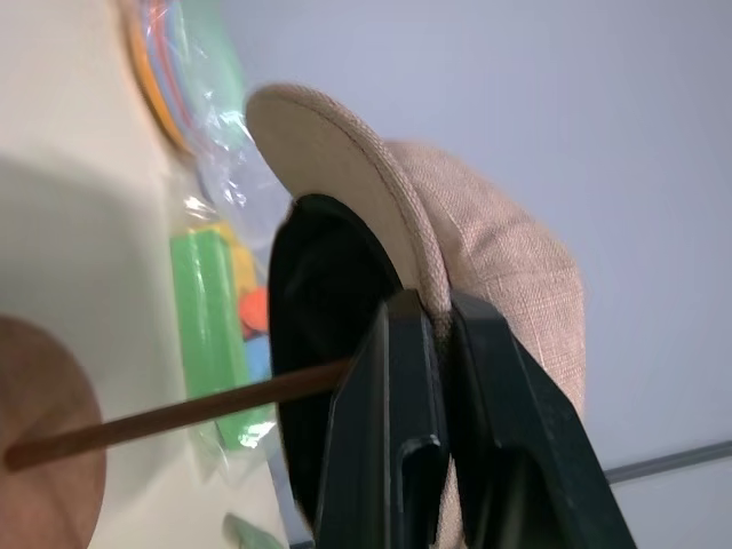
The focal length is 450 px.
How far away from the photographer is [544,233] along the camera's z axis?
13.1 cm

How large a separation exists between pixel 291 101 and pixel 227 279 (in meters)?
0.311

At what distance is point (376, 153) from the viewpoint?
0.101 meters

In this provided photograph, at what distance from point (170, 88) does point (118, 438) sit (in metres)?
0.363

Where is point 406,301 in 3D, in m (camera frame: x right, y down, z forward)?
(0.008, 0.005, 0.081)

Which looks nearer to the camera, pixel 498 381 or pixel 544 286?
pixel 498 381

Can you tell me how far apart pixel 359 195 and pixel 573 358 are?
0.070m

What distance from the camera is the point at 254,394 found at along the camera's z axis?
6.42 inches

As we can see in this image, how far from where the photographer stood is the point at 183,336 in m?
0.388

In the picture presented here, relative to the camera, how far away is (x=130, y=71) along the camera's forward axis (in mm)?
425

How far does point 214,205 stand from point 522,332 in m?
0.415

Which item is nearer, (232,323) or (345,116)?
(345,116)

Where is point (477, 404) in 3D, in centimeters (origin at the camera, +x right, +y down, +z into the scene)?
(1.7, 1.8, 6.3)

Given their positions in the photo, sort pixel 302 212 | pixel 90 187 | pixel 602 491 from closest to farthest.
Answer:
pixel 602 491 < pixel 302 212 < pixel 90 187

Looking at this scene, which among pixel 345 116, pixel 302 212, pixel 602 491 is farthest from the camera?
pixel 302 212

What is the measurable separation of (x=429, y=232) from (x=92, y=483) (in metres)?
0.220

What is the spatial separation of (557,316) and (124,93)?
0.427m

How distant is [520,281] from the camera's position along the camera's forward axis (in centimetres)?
11.1

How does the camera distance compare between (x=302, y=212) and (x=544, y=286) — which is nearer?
(x=544, y=286)

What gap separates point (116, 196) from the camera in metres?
0.341

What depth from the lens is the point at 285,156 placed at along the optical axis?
0.151 meters

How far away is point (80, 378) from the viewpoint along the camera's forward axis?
232 millimetres

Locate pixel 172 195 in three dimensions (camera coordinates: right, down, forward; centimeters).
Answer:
(-18.6, -7.9, 44.6)
